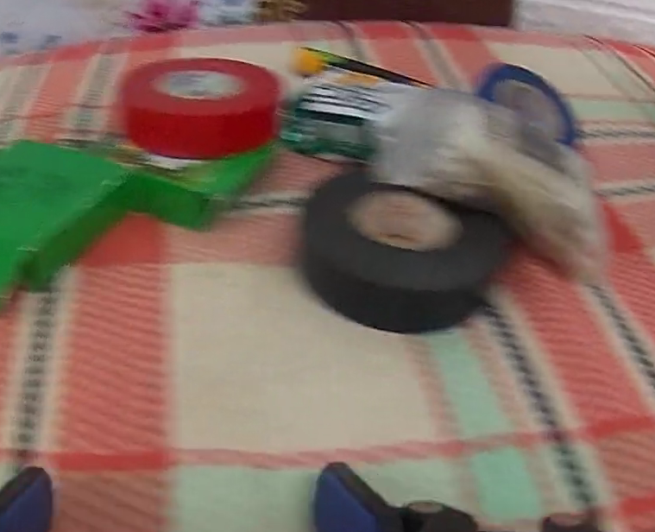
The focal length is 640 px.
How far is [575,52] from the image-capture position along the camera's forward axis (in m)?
0.422

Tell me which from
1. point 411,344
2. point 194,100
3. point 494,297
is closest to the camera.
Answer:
point 411,344

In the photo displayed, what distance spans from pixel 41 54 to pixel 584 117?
1.126ft

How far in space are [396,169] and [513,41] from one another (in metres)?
0.270

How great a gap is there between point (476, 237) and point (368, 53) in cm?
20.0

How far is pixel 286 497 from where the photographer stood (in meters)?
0.157

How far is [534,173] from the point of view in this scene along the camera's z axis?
224 mm

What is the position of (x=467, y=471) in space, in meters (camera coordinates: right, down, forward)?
(0.040, 0.055, 0.168)

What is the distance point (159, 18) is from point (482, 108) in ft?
0.932

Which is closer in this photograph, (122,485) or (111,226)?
(122,485)

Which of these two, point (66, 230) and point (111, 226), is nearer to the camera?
point (66, 230)

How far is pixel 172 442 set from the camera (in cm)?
16.6

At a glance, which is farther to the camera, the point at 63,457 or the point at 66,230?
the point at 66,230

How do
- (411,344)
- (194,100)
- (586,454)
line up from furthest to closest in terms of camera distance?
(194,100), (411,344), (586,454)

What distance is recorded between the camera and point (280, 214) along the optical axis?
0.844ft

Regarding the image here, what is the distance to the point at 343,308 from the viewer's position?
21.2cm

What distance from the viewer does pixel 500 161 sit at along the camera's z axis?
0.729 ft

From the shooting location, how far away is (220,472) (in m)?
0.160

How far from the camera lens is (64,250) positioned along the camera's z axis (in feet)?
0.698

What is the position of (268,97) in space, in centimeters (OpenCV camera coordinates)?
(-2.3, -7.1, 26.4)

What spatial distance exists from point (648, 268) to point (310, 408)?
0.165m

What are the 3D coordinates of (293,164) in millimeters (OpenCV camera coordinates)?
(-14, -46, 289)

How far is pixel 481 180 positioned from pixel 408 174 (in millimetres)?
28
